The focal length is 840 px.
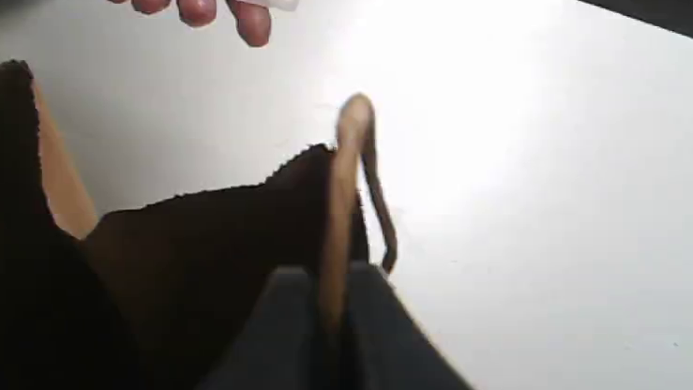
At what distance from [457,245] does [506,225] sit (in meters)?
0.037

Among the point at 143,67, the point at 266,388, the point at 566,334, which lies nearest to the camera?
the point at 266,388

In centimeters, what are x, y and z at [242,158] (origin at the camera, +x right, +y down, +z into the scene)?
(-7.1, -2.5, 57.6)

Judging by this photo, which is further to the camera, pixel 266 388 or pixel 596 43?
pixel 596 43

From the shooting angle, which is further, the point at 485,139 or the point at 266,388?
the point at 485,139

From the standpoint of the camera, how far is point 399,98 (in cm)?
61.7

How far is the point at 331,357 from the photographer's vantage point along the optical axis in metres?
0.109

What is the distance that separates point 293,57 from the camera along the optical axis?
0.641 metres

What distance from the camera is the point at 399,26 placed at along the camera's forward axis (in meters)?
0.667

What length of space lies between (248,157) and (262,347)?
0.489m

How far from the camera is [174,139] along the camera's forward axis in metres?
0.585

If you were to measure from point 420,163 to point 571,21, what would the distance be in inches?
7.84

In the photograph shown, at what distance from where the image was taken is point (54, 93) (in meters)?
0.609

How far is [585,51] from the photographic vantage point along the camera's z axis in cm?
65.4

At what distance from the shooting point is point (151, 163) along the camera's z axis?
1.874 ft

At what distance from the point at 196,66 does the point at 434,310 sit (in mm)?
265

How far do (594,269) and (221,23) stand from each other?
336 millimetres

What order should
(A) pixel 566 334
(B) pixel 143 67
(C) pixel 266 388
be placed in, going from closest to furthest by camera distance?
(C) pixel 266 388 → (A) pixel 566 334 → (B) pixel 143 67

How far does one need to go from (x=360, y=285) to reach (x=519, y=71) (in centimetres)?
55.3

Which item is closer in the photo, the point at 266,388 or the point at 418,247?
the point at 266,388

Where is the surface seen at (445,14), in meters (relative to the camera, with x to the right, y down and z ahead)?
(0.081, -0.146, 0.678)

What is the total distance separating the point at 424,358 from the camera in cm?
9.3

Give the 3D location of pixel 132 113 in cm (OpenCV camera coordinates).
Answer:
(-15.4, -5.8, 59.9)
